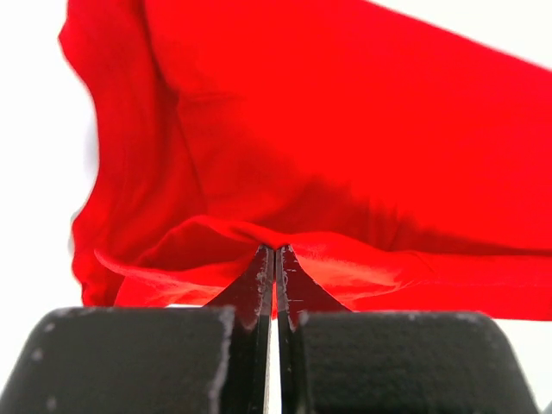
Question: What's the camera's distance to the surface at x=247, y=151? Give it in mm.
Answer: Around 243mm.

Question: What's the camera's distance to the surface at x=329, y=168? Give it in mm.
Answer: Around 262mm.

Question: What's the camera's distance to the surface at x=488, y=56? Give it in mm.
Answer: Around 254mm.

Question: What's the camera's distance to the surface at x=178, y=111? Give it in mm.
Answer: Around 225mm.

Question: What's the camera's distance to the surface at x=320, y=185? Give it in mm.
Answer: Around 264mm.

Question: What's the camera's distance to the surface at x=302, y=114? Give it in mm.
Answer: Around 242mm.

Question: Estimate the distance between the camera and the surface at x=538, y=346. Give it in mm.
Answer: Close to 419mm.

